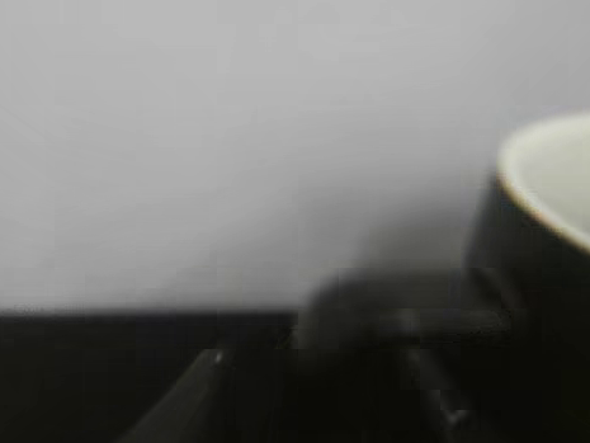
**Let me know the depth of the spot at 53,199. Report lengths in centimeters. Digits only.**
24.2

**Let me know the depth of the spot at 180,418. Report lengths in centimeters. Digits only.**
9.0

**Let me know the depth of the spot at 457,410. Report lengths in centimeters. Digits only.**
9.2

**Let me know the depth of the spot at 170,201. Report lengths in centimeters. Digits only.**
24.7

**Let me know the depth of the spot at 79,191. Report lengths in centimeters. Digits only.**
24.2

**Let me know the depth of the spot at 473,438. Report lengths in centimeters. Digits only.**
8.4

